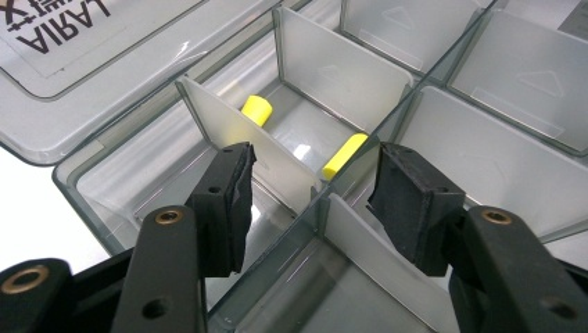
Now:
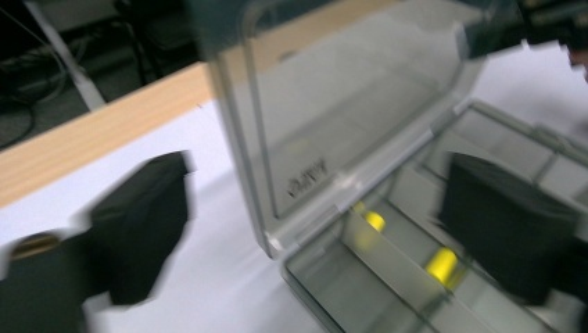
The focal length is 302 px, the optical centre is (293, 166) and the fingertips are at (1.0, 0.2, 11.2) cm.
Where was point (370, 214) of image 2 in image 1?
[250, 98]
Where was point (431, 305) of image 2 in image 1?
[314, 212]
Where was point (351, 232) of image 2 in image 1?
[213, 126]
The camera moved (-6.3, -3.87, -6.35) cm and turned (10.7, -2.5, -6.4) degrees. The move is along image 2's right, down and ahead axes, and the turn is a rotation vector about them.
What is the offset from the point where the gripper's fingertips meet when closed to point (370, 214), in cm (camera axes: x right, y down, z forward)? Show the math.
Match in image 1: (250, 98)
Lens distortion: small
With the camera's turn undone = (250, 98) rotated by (-10.7, 2.5, 6.4) degrees = (269, 152)
Shift in x = 269 − 370 = -101 px
Pixels from centre = 269 − 293 = -24 px
Depth = (focal length × move right − pixels from centre × move ahead) / shift = (302 × (-6.3) − (-24) × (-6.35)) / (-101) = (-1902.6 − 152.4) / (-101) = -2055 / (-101) = 20.3 cm
Right of the camera = (x − centre x) × depth / focal length = (370 − 293) × 20.3 / 302 = 5.2 cm
Down from the camera = (y − centre y) × depth / focal length = (214 − 166) × 20.3 / 302 = 3.2 cm
Offset = (right, down, depth) − fingertips = (5.2, 3.2, 20.3) − (1.0, 0.2, 11.2) = (4.2, 3.0, 9.1) cm
Between the fingers? no
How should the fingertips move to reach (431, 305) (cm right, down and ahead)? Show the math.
Match in image 1: (314, 212)
Lens distortion: small
With the camera's turn undone = (314, 212) rotated by (-10.7, 2.5, 6.4) degrees = (320, 275)
Shift in x = 320 − 431 = -111 px
Pixels from centre = 320 − 293 = 27 px
Depth = (focal length × move right − pixels from centre × move ahead) / shift = (302 × (-6.3) − 27 × (-6.35)) / (-111) = (-1902.6 − (-171.45)) / (-111) = -1731.15 / (-111) = 15.6 cm
Right of the camera = (x − centre x) × depth / focal length = (431 − 293) × 15.6 / 302 = 7.1 cm
Down from the camera = (y − centre y) × depth / focal length = (305 − 166) × 15.6 / 302 = 7.2 cm
Offset = (right, down, depth) − fingertips = (7.1, 7.2, 15.6) − (1.0, 0.2, 11.2) = (6.1, 7.0, 4.4) cm
Between the fingers? no
